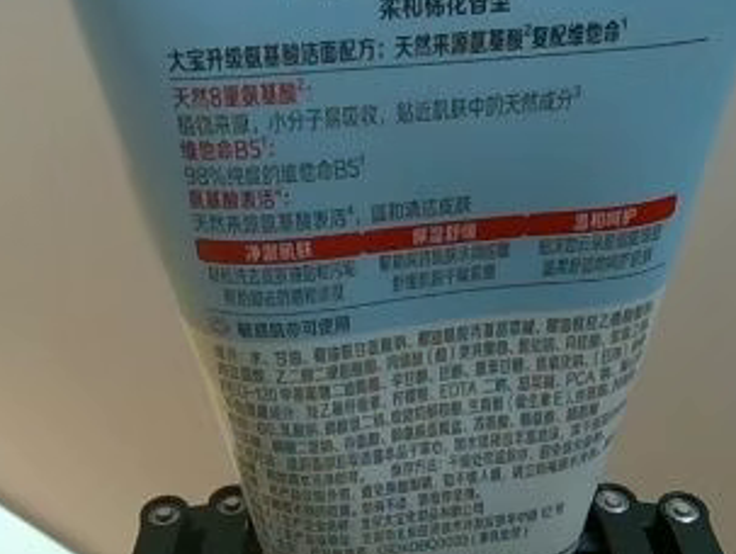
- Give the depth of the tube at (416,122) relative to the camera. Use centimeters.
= 9.4
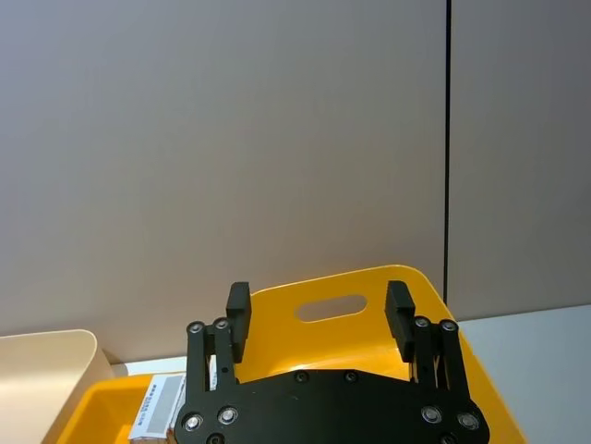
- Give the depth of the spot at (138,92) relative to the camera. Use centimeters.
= 31.9
